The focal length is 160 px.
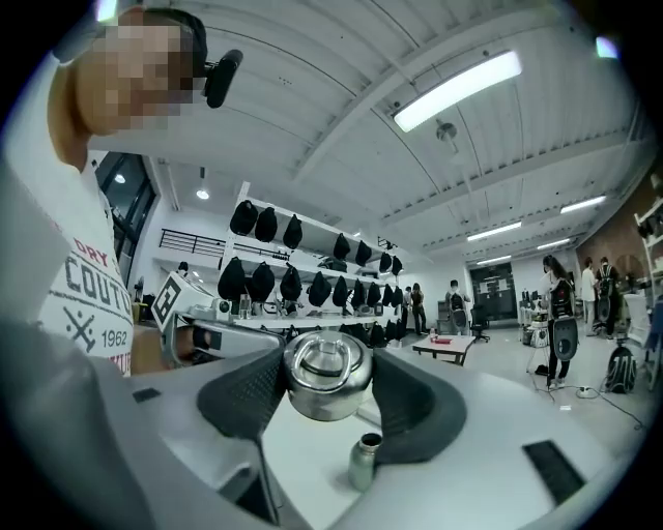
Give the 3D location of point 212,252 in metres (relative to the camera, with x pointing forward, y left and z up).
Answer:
(5.374, 4.761, 0.756)

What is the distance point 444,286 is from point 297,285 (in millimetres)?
5099

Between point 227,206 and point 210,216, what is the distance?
1.095 meters

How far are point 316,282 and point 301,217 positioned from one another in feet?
1.746

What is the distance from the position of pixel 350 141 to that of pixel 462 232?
3.570 metres

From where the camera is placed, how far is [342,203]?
2.559 m

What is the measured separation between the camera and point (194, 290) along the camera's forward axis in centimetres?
15.6

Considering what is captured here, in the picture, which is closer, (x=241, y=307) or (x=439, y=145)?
(x=241, y=307)

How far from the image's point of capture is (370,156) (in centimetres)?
164.8

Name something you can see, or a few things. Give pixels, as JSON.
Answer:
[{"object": "lid", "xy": [327, 371]}, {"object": "bottle", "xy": [363, 462]}]

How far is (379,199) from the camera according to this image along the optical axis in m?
2.434

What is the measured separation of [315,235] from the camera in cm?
149.7

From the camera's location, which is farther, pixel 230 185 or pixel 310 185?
pixel 230 185

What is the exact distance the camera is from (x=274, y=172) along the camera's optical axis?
1.863 metres

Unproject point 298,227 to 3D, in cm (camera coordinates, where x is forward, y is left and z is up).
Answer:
(112.6, 24.4, 32.5)

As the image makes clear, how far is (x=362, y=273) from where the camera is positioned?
6.663ft

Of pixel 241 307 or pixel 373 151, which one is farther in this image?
pixel 373 151

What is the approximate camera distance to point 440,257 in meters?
4.573
